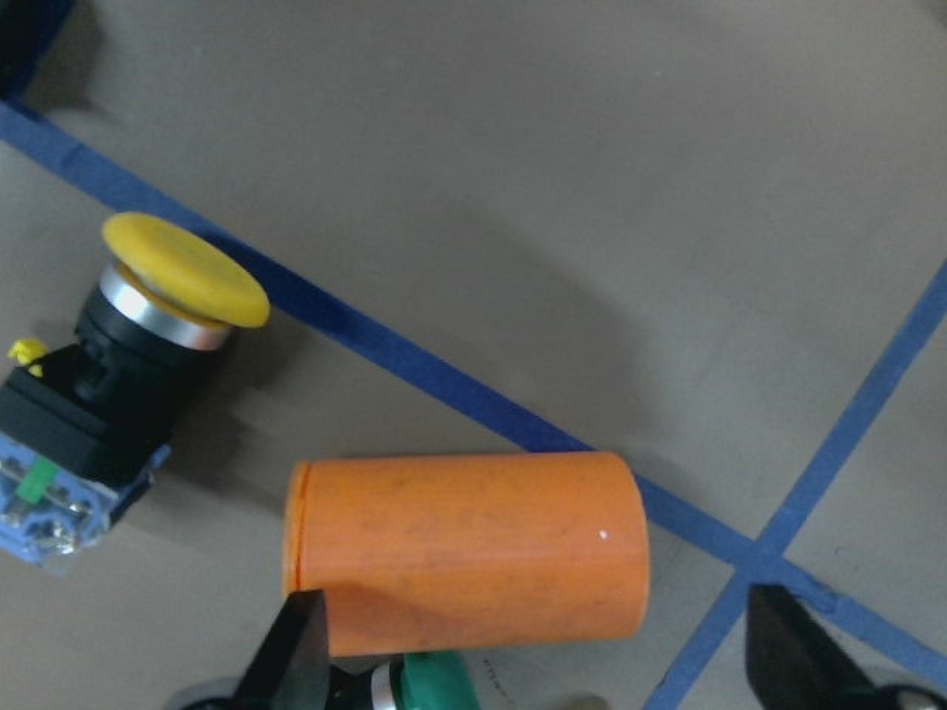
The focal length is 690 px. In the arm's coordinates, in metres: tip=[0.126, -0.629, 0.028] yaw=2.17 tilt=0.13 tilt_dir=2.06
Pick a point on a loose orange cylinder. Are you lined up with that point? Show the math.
Loose orange cylinder: pixel (465, 546)
Spot straight below the gripper: (530, 603)
Offset right in the picture ≈ -0.016 m
Offset up in the picture ≈ 0.017 m
Picture right, in the arm's axes = (cos(yaw), sin(yaw)) = (cos(2.17), sin(2.17)) = (-0.564, 0.826)
Picture up, in the arm's axes = (-sin(yaw), cos(yaw)) = (-0.826, -0.564)
Move = offset right × picture right + offset up × picture up = -0.016 × (-0.564, 0.826) + 0.017 × (-0.826, -0.564) = (-0.005, -0.023) m
Target = tip + move = (0.126, -0.629) + (-0.005, -0.023) = (0.121, -0.652) m
Distance to move = √((-0.005)² + (-0.023)²) = 0.024 m
Lined up (within 0.02 m)? 0.024 ≥ 0.02, so no
